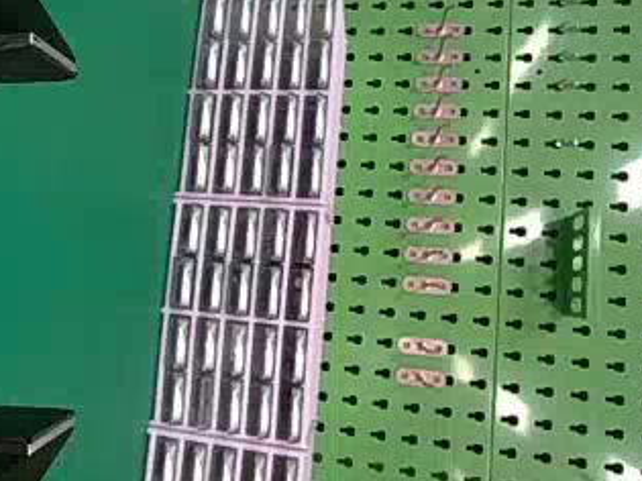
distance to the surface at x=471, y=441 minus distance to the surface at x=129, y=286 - 164 millimeters
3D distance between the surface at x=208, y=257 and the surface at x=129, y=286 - 121 millimeters
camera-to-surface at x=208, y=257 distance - 620 millimeters
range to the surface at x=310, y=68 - 641 millimeters
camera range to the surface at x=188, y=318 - 609 millimeters
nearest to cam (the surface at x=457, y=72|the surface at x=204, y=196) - the surface at x=204, y=196
